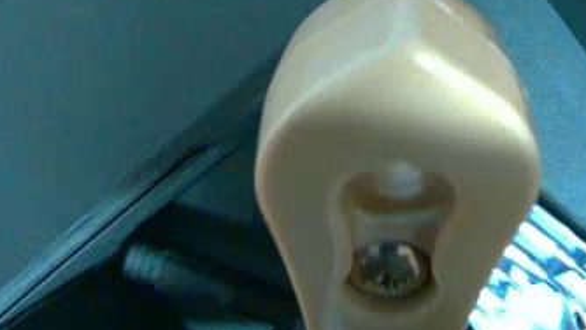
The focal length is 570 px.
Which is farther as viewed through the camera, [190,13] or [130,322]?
[130,322]

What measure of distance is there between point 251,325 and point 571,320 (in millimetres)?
128

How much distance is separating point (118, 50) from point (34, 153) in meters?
0.04

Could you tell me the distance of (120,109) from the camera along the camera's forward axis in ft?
0.50

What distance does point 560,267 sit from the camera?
0.697 feet

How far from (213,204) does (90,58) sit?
0.09 metres

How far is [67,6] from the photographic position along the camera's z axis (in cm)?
16.0

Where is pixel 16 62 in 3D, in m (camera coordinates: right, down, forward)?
(-0.072, -0.027, 0.163)

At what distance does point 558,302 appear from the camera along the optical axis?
0.21 meters

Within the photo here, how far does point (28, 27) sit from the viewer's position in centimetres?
16.3

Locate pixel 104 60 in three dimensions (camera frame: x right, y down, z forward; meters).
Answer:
(-0.047, -0.027, 0.154)

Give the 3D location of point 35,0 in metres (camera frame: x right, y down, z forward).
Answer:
(-0.068, -0.044, 0.163)

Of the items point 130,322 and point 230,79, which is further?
point 130,322

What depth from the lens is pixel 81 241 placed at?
163mm

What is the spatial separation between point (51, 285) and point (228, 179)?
0.242ft

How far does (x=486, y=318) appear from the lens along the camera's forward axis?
0.22 meters

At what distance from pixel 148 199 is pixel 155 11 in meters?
0.06

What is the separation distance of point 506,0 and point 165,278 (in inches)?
6.48

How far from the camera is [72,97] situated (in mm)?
157

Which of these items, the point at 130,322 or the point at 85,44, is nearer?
the point at 85,44

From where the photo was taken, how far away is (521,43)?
0.21 meters
